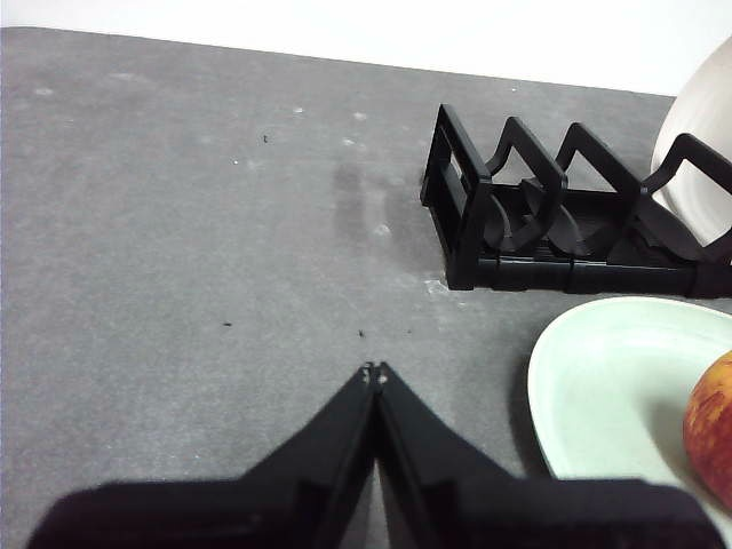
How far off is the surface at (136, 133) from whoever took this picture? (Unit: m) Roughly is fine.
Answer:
0.44
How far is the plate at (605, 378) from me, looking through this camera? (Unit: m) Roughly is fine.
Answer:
0.28
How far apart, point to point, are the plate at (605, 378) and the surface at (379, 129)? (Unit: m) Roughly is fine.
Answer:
0.34
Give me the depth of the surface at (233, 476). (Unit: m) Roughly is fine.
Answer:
0.22
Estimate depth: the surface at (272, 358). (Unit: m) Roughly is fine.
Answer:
0.27
